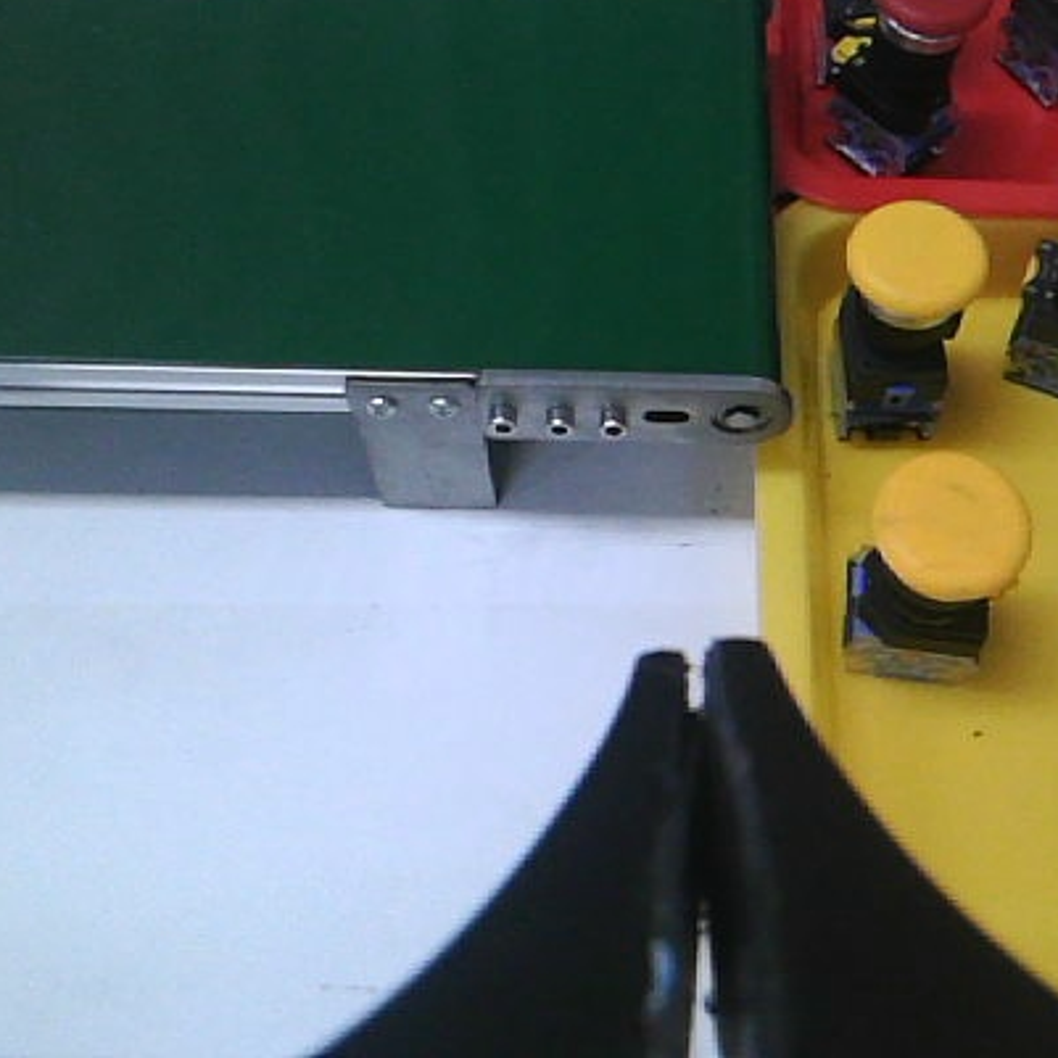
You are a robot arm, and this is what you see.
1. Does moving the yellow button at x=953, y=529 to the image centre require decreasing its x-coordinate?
yes
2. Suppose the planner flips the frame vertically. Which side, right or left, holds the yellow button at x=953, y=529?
right
